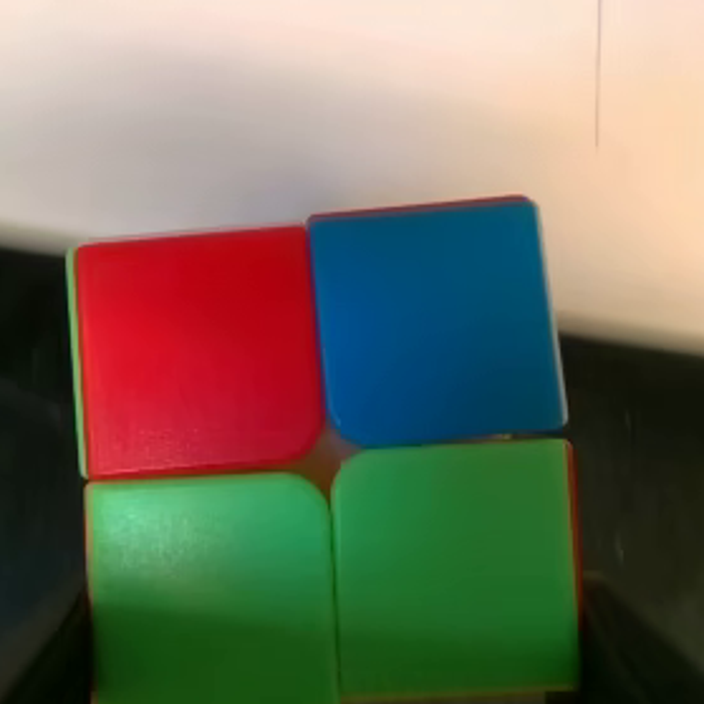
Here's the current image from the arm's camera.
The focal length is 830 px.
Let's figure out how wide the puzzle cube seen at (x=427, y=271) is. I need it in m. 0.023
